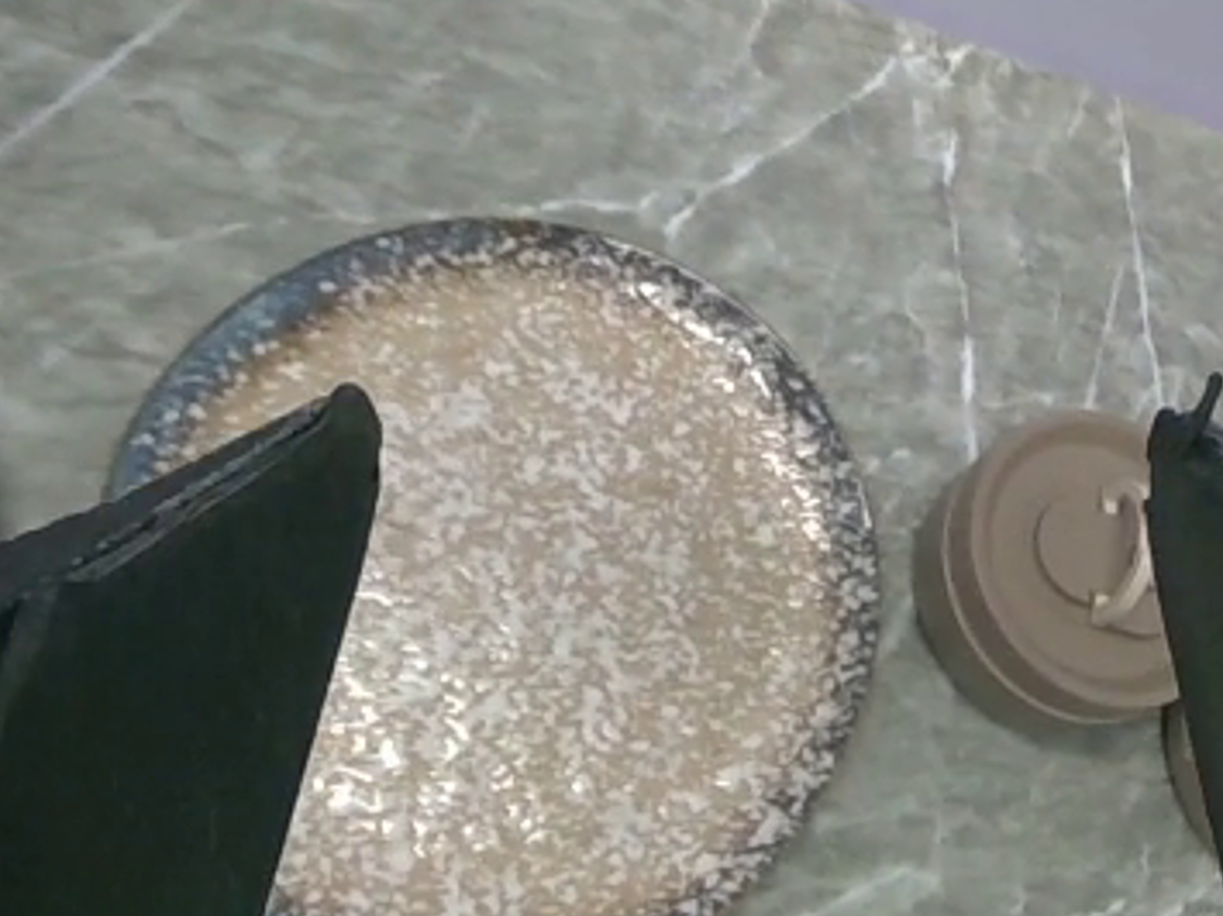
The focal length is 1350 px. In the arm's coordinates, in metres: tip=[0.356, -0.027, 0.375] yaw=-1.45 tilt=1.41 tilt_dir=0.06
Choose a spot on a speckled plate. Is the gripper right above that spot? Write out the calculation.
Speckled plate: at (614, 642)
Where the gripper would land: (410, 830)
Offset right in the image ≈ 0.062 m
Offset up in the image ≈ 0.068 m
Image right, in the arm's axes = (cos(yaw), sin(yaw)) = (cos(-1.45), sin(-1.45)) = (0.121, -0.993)
Image up, in the arm's axes = (-sin(yaw), cos(yaw)) = (0.993, 0.121)
Move = offset right * image right + offset up * image up = 0.062 * (0.121, -0.993) + 0.068 * (0.993, 0.121) = (0.075, -0.053) m
Goal = tip + move = (0.356, -0.027) + (0.075, -0.053) = (0.431, -0.080) m
Length of the move = sqrt(0.075^2 + (-0.053)^2) = 0.092 m
Lined up (within 0.02 m)? 0.092 >= 0.02, so no
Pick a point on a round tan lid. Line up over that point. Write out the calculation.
Round tan lid: at (1035, 573)
Where the gripper would land: (410, 830)
Offset right in the image ≈ 0.206 m
Offset up in the image ≈ 0.097 m
Image right, in the arm's axes = (cos(yaw), sin(yaw)) = (cos(-1.45), sin(-1.45)) = (0.121, -0.993)
Image up, in the arm's axes = (-sin(yaw), cos(yaw)) = (0.993, 0.121)
Move = offset right * image right + offset up * image up = 0.206 * (0.121, -0.993) + 0.097 * (0.993, 0.121) = (0.121, -0.193) m
Goal = tip + move = (0.356, -0.027) + (0.121, -0.193) = (0.477, -0.220) m
Length of the move = sqrt(0.121^2 + (-0.193)^2) = 0.228 m
Already lined up (within 0.02 m)? 0.228 >= 0.02, so no
